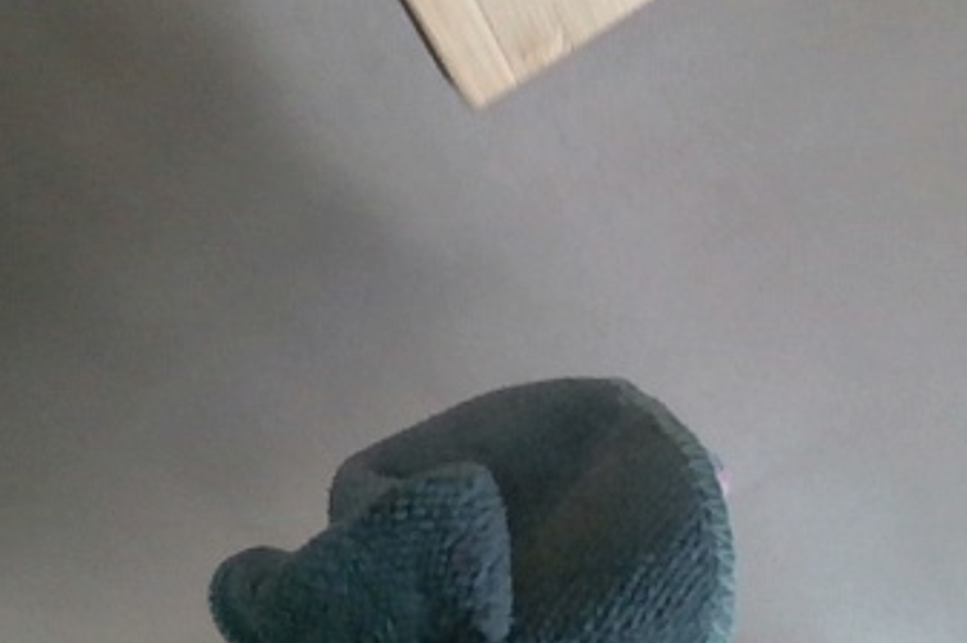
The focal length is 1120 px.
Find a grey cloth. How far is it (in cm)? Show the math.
Position in the image: (543, 521)
Opposite edges: (226, 634), (730, 551)
Span in pixels = √((730 − 226)² + (634 − 551)²) = 511 px
Physical span ≈ 7.6 cm
Depth = focal length × physical span ÷ span in pixels = 1120 × 7.6 ÷ 511 = 16.7 cm
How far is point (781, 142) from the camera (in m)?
0.468
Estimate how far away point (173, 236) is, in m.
0.382
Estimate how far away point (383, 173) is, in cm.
39.9
